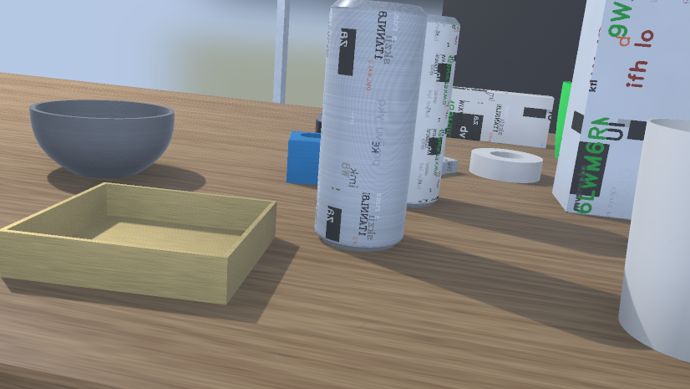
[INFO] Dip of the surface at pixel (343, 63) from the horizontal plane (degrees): 90°
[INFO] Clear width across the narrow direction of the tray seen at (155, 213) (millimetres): 87 millimetres
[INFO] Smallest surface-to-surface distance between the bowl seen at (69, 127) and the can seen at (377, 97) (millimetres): 148 millimetres
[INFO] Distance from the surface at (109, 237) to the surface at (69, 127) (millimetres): 125 millimetres
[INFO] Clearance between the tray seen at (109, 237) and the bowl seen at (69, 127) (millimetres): 71 millimetres
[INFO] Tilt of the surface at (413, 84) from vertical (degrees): 0°
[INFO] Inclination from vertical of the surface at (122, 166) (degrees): 42°
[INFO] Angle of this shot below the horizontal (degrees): 15°
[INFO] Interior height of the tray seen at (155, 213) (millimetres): 19 millimetres
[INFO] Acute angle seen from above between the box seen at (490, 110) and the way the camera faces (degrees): 78°
